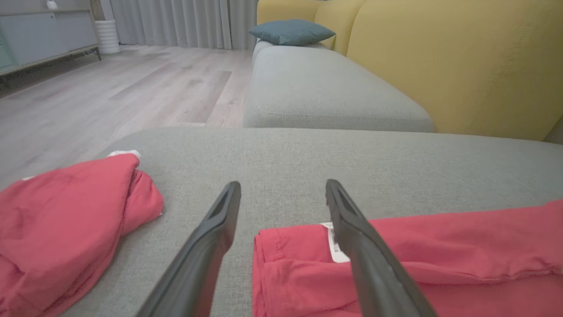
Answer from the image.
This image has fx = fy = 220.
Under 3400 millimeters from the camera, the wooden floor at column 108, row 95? Yep
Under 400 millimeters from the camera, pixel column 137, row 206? Yep
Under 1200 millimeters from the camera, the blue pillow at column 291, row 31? Nope
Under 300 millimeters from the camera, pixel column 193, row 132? Nope
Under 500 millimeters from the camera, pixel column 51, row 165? Nope
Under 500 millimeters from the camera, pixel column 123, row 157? Yep
